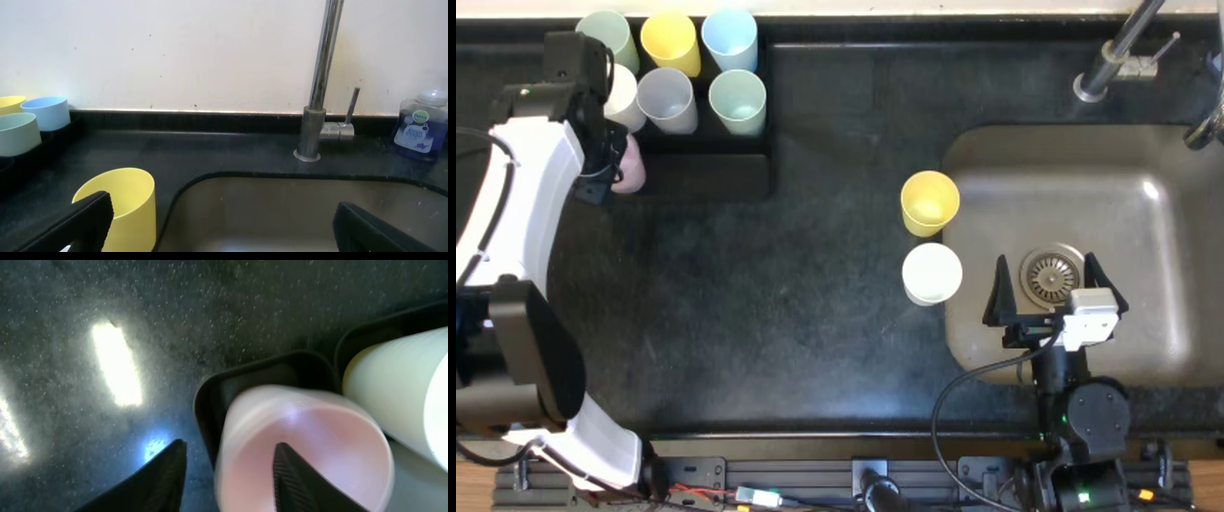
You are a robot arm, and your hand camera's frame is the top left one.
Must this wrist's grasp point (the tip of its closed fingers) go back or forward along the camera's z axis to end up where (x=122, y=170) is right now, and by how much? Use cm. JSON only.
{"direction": "forward", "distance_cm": 16.0}

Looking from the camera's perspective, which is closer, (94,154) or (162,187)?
(162,187)

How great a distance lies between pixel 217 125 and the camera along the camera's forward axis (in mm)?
509

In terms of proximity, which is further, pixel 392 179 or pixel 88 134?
pixel 88 134

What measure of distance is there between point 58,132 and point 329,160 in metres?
0.509

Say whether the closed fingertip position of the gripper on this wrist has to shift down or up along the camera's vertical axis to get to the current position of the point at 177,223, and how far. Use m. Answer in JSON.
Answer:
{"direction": "down", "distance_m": 0.098}

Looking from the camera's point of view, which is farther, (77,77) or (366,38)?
(77,77)

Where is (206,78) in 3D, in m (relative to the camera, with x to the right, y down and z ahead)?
(-0.035, -0.106, 0.483)

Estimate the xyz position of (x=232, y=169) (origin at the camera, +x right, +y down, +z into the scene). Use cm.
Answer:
(1.6, 7.0, 39.2)

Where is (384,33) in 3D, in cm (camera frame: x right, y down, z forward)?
(31.2, -18.3, 43.9)

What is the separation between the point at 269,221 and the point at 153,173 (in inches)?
8.60

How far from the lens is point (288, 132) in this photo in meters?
0.509

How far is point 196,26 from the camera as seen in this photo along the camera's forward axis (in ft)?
1.452

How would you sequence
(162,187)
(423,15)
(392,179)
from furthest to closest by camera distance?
1. (423,15)
2. (392,179)
3. (162,187)

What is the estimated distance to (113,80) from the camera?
1.611ft

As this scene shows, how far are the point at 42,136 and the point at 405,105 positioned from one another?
68.7 cm

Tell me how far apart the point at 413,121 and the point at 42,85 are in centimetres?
75.2

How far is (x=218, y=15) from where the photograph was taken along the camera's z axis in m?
0.433

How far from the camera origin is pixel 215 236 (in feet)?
1.272

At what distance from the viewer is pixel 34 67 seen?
0.483 metres

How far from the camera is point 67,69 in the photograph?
1.583 ft

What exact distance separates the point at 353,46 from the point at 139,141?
473 millimetres

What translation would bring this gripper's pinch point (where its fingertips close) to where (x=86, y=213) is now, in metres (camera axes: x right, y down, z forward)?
(-0.048, -0.005, -0.018)

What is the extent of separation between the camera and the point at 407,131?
1.415 feet

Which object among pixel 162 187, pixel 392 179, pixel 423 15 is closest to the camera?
pixel 162 187

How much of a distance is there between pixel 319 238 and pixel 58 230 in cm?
43.7

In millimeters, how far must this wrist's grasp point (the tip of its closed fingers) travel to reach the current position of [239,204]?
305
